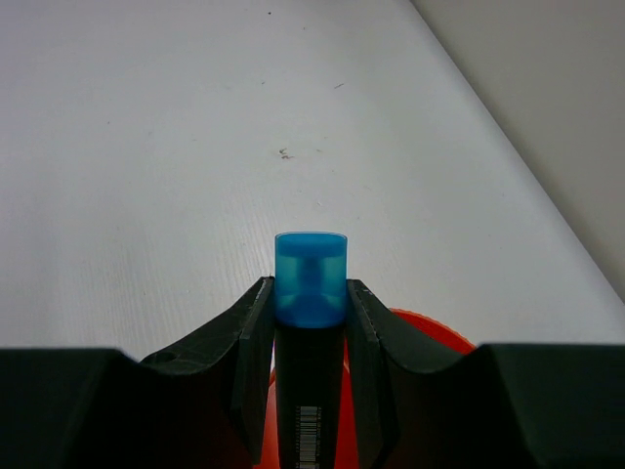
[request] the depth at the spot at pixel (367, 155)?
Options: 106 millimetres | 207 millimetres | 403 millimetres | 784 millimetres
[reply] 403 millimetres
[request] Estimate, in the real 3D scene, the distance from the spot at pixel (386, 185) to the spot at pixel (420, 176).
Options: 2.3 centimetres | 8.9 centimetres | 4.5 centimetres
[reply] 4.5 centimetres
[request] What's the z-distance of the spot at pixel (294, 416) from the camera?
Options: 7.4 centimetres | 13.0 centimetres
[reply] 13.0 centimetres
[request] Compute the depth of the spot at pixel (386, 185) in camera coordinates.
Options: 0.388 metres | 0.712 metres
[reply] 0.388 metres
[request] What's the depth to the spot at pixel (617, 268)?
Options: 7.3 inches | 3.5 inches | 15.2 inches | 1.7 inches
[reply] 15.2 inches
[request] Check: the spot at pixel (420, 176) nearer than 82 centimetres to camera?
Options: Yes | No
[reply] Yes
